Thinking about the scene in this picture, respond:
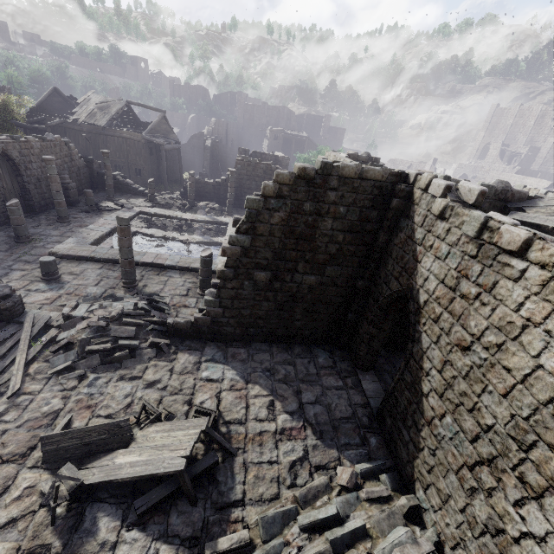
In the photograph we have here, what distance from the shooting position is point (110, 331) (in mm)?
9562

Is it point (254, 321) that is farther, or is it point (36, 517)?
point (254, 321)

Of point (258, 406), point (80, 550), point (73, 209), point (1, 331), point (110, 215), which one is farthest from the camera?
point (73, 209)

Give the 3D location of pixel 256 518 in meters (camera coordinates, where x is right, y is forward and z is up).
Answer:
(-0.44, 6.04, -5.27)

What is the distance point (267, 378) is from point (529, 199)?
10333 millimetres

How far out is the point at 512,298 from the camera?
4.71 metres

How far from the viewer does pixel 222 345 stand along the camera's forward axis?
34.8ft

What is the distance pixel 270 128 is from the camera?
48500 mm

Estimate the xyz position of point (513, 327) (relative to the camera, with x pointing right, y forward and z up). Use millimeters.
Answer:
(3940, 4609, -843)

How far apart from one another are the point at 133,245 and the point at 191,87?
270 ft

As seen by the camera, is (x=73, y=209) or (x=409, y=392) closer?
(x=409, y=392)

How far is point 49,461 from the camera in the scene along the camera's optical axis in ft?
20.8

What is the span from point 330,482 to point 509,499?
3694 mm

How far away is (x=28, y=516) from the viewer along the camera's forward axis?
5.52 meters

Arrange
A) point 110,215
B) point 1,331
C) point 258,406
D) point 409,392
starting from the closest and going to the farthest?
1. point 409,392
2. point 258,406
3. point 1,331
4. point 110,215

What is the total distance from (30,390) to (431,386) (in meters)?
10.6

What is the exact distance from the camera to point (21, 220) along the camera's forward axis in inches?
579

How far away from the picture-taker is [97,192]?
2538 cm

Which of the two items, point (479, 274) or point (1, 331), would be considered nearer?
point (479, 274)

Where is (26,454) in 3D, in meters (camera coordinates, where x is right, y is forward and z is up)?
(-5.82, 6.44, -4.11)

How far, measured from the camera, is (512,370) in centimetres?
451

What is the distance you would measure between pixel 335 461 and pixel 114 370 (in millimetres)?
7169

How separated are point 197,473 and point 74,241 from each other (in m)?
14.5
